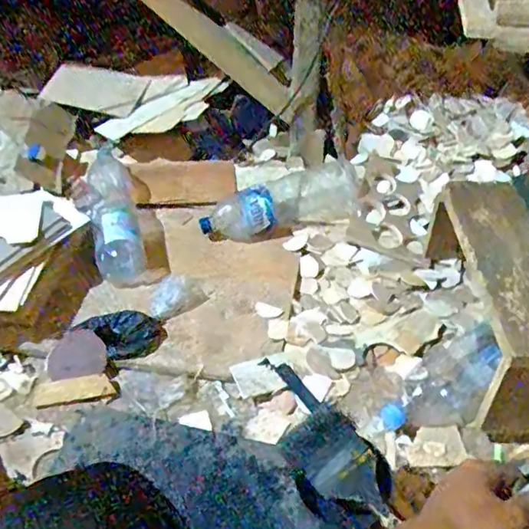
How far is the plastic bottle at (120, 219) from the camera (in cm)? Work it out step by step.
Endpoints: (98, 151), (147, 285)
Actual size: about 28.1 cm
Size in the image = sqrt((147 - 98)^2 + (285 - 151)^2) = 143 px
Focal length: about 550 px
Depth = focal length * actual size / size in the image = 550 * 28.1 / 143 = 108.1 cm
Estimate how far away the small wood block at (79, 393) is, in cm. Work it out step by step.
Endpoints: (31, 396), (114, 384)
Actual size: about 13.1 cm
Size in the image = sqrt((114 - 31)^2 + (396 - 384)^2) = 84 px
Depth = focal length * actual size / size in the image = 550 * 13.1 / 84 = 85.8 cm
